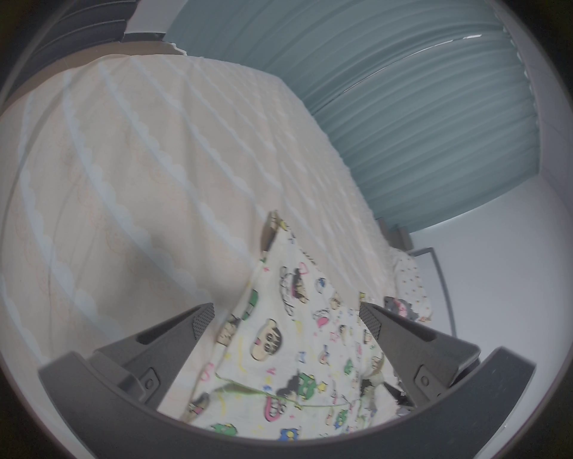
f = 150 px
Okay, how far behind the spot at pixel x=269, y=265 does the spot at pixel x=245, y=175 sit in cm?
=> 4.8
I'm checking: the spot at pixel x=309, y=107 further than 50 centimetres from the camera? (yes/no)
=> Yes
The spot at pixel x=186, y=341 is how far from the camera in cm?
=> 5.7
